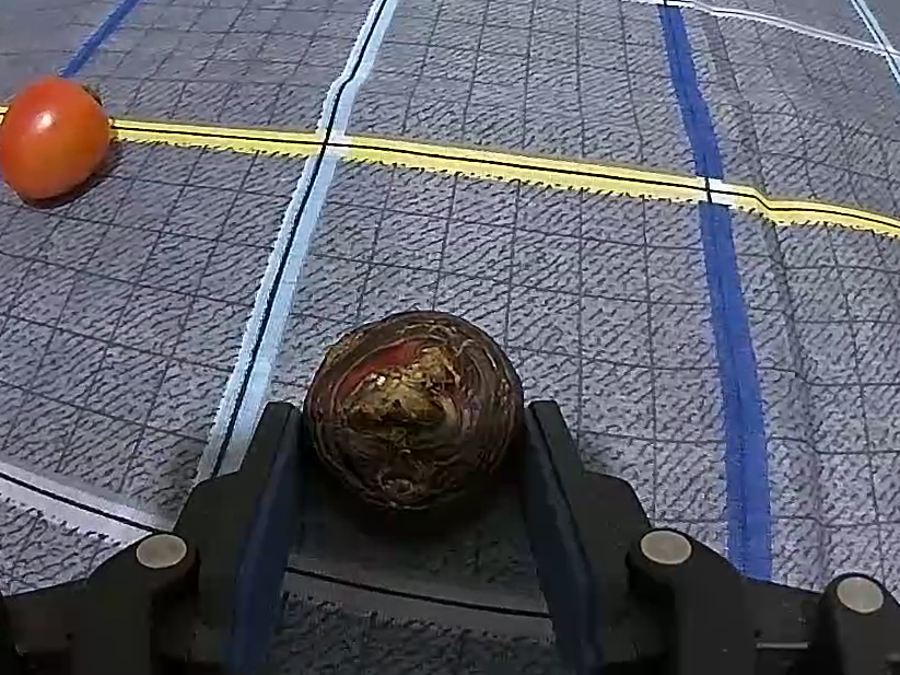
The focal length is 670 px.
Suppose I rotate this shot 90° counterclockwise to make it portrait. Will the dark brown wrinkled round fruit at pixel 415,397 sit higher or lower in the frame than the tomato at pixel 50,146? higher
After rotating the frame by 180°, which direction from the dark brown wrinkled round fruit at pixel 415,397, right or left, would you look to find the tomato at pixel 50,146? right
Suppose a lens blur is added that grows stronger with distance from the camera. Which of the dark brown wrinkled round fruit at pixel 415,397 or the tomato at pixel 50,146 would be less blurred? the dark brown wrinkled round fruit
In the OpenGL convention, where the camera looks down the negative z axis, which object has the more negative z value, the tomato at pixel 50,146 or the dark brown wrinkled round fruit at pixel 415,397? the tomato
